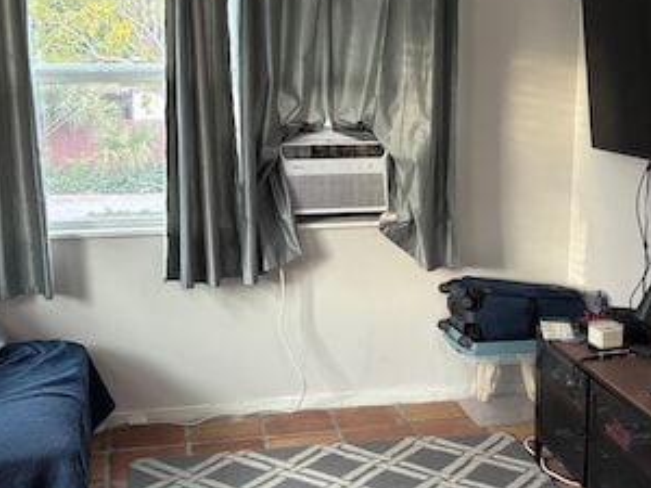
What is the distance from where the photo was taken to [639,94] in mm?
3332

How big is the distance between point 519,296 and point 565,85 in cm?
94

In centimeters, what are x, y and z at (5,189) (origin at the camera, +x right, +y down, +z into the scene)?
(-116, -20, 372)

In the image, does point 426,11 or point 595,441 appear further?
point 426,11

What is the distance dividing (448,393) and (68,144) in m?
1.88

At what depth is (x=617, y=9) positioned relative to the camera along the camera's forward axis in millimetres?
3404

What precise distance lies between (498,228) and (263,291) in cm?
102

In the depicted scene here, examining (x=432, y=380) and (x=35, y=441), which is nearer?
(x=35, y=441)

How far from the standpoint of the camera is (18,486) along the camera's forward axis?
2908 mm

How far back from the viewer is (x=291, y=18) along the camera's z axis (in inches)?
150

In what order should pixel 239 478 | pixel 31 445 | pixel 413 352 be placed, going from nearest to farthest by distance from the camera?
pixel 31 445, pixel 239 478, pixel 413 352

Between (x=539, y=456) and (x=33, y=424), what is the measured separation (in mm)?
1784

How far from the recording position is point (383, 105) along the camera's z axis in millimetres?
3934

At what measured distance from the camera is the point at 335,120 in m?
3.94

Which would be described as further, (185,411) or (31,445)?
(185,411)

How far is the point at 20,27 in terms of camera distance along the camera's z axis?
3.63 meters

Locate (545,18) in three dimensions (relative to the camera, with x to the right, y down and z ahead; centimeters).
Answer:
(90, -92, 406)

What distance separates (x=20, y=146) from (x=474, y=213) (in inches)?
71.1

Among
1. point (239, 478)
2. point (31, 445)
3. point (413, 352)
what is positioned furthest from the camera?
point (413, 352)

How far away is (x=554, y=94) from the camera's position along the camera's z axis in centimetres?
413

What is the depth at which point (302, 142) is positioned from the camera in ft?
13.0

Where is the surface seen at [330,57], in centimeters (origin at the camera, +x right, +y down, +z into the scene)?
(2, -72, 386)

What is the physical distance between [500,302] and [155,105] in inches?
60.6
